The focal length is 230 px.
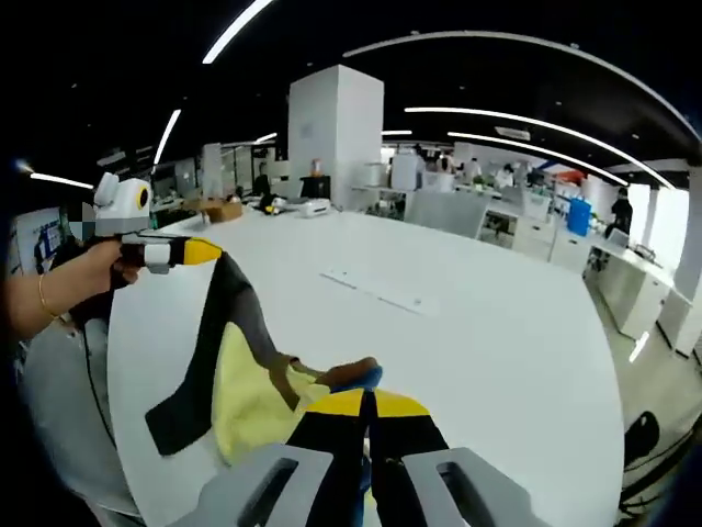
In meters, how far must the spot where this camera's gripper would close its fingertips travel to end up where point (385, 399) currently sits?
0.032

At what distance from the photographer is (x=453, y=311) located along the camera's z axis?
17.50 inches

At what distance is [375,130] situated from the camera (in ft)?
10.641

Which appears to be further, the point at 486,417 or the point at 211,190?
the point at 211,190

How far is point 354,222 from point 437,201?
470 millimetres

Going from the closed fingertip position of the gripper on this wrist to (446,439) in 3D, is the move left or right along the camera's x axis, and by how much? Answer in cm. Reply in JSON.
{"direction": "right", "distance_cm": 8.7}

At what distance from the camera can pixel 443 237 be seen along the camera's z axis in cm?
87.4

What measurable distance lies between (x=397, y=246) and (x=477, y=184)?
16.610 ft

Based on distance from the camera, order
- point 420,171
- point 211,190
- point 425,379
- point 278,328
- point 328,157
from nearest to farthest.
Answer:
point 425,379
point 278,328
point 420,171
point 328,157
point 211,190

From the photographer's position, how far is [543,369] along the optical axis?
0.285 m

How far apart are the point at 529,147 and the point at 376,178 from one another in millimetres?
5035

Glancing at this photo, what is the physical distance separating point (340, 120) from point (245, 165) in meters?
3.346

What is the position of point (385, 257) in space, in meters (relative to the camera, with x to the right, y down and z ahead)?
(0.069, -0.070, 0.680)

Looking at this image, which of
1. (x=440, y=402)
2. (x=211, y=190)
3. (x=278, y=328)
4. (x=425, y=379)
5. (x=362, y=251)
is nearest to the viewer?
(x=440, y=402)

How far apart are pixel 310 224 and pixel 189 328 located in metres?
0.747

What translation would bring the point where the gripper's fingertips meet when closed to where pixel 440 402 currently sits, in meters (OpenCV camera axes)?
(0.090, 0.102, 0.135)

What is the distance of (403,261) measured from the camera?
0.650 metres

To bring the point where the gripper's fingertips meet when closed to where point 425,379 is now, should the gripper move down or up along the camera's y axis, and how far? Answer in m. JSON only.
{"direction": "down", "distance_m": 0.082}

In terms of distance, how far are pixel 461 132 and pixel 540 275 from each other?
6.118m

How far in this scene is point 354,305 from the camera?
460 millimetres

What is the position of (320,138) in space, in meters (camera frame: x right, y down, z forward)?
(-0.597, -2.059, 2.879)

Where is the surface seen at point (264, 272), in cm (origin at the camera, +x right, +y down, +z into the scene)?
(-26.0, -2.3, 58.5)

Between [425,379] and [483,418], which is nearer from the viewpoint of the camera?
[483,418]

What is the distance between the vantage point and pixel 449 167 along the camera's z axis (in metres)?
4.446

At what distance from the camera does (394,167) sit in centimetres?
248.9

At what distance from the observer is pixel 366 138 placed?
316.3 cm

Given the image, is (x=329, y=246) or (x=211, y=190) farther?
(x=211, y=190)
